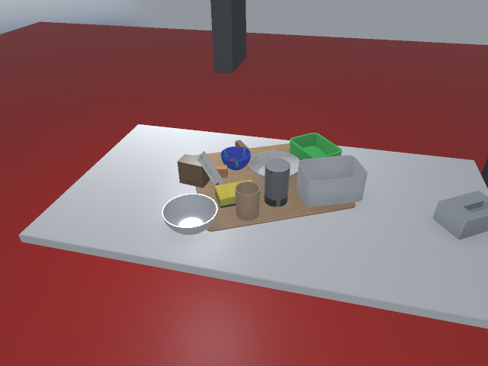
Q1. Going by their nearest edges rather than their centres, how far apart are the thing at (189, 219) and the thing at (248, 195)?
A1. 5.2 cm

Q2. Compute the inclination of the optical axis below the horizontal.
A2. 34 deg

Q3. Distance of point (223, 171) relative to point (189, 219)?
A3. 21.9 cm

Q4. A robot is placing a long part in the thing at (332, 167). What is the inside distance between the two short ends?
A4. 16.7 cm

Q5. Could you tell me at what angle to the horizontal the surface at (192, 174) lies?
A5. 90 deg

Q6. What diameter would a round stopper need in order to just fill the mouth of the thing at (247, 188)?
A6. 5.8 cm

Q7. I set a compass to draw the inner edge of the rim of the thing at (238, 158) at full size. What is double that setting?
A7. 9.1 cm

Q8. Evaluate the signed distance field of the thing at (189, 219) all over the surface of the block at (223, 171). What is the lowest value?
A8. 16.1 cm

